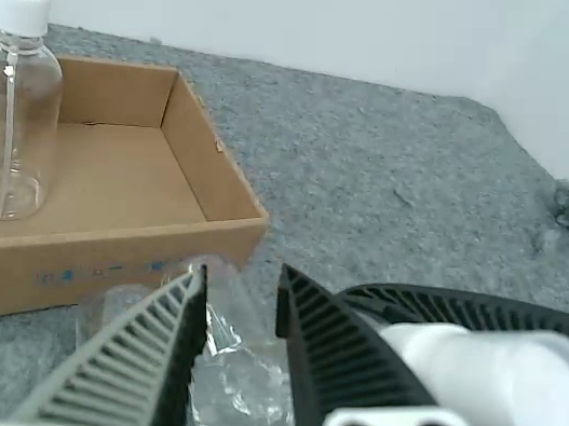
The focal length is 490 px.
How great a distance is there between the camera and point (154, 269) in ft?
1.082

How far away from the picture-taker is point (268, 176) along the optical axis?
0.510m

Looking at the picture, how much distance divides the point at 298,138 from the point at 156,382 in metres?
0.499

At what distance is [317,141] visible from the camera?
58.3 centimetres

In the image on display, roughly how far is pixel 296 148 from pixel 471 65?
1.503ft

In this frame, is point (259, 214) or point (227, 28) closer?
point (259, 214)

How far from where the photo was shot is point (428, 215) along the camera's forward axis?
0.580 m

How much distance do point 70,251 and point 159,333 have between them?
20.4 centimetres

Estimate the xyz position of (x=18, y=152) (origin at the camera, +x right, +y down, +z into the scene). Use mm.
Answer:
(-179, -41, 324)

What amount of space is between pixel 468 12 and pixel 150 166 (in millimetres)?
570

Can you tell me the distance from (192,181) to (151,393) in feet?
1.230

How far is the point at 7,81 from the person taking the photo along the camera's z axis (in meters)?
0.285

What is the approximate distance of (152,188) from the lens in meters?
0.429

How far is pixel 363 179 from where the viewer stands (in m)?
0.573

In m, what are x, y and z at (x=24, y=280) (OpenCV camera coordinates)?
(-0.151, 0.039, 0.280)

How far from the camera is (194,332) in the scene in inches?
4.54

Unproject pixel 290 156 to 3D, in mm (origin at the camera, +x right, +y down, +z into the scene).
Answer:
(7, -62, 545)

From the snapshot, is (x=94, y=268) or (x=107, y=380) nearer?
(x=107, y=380)

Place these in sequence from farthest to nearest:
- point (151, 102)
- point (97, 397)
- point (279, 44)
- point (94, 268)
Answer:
point (279, 44) → point (151, 102) → point (94, 268) → point (97, 397)

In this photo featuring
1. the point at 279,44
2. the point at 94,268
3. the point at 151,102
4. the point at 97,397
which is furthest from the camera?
the point at 279,44

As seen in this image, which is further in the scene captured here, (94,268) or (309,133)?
(309,133)

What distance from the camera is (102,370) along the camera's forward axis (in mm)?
87
